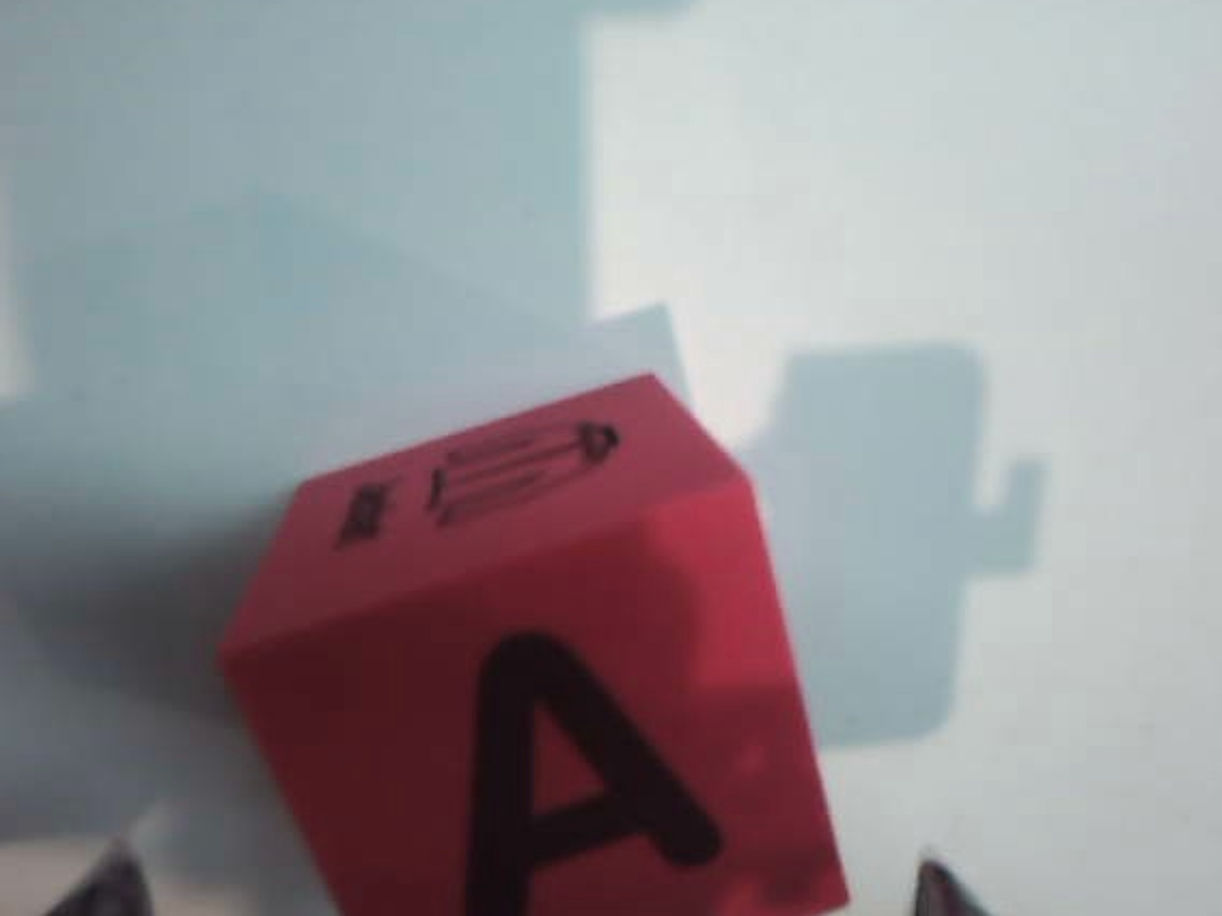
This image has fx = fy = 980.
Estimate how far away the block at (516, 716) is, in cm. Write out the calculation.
True span ≈ 5.0 cm
Opposite edges: (282, 790), (785, 632)
Span in pixels = √((785 - 282)² + (790 - 632)²) = 527 px
Distance from the camera = focal length · true span / span in pixels = 980 · 5.0 / 527 = 9.3 cm
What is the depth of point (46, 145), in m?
0.116
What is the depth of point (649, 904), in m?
0.102
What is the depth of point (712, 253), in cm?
13.2
